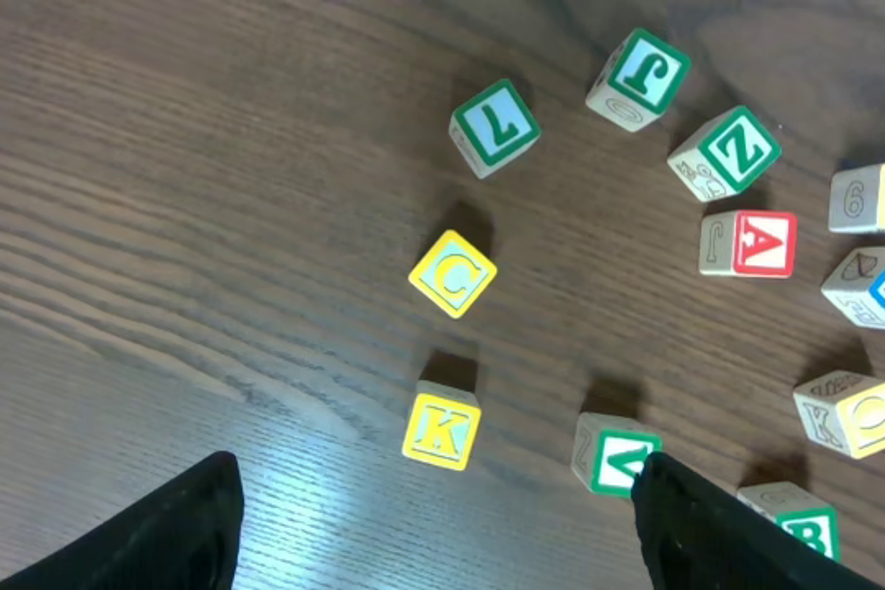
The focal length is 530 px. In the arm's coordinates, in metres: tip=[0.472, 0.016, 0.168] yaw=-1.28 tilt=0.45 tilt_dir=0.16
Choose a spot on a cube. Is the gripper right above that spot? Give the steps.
Cube: at (746, 245)
Where the gripper would land: (411, 359)
Offset right in the image ≈ 0.153 m
Offset up in the image ≈ 0.058 m
Image right, in the arm's axes = (cos(yaw), sin(yaw)) = (cos(-1.28), sin(-1.28)) = (0.287, -0.958)
Image up, in the arm's axes = (-sin(yaw), cos(yaw)) = (0.958, 0.287)
Move = offset right × image right + offset up × image up = 0.153 × (0.287, -0.958) + 0.058 × (0.958, 0.287) = (0.099, -0.130) m
Target = tip + move = (0.472, 0.016) + (0.099, -0.130) = (0.571, -0.114) m
Length of the move = √(0.099² + (-0.130)²) = 0.163 m
Lined up (within 0.02 m)? 0.163 ≥ 0.02, so no
